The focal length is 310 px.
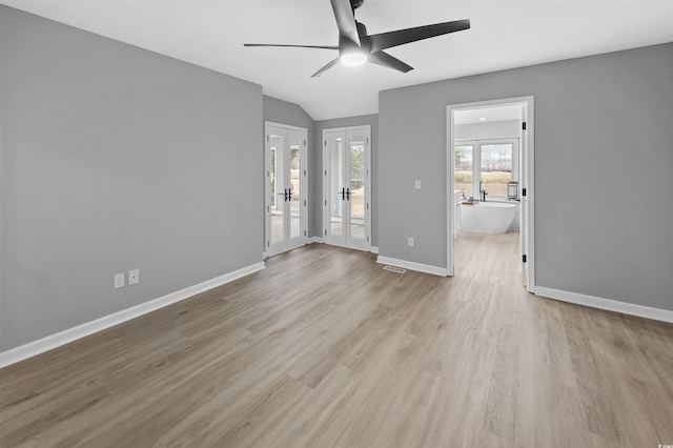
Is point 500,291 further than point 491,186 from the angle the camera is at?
No

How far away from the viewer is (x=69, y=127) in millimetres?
2572

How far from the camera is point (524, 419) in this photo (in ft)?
5.75

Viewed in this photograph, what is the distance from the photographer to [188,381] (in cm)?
210

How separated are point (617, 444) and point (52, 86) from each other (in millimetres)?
4436

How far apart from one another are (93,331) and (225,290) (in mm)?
1300

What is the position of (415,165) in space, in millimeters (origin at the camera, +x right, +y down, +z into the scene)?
(1134, -834, 4391)

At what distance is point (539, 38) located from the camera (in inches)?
110

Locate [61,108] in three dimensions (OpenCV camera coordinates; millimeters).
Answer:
(-2260, -946, 2525)

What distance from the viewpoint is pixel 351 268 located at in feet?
15.1

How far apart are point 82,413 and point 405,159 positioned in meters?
4.20

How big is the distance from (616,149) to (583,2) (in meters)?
1.60

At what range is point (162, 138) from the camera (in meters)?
3.24

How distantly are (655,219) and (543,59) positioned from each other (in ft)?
6.43

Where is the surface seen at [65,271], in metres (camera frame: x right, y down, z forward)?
(-2.29, 0.41, 2.60)

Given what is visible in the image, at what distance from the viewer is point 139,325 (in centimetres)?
289

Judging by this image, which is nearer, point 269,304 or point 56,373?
point 56,373

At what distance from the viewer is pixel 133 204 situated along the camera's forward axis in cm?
304

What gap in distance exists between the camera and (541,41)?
286 centimetres

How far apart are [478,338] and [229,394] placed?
202 centimetres

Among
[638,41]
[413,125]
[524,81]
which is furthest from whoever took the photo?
[413,125]

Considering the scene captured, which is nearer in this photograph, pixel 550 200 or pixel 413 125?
pixel 550 200

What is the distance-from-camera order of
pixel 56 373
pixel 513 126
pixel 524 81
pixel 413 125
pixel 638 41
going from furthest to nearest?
pixel 513 126, pixel 413 125, pixel 524 81, pixel 638 41, pixel 56 373
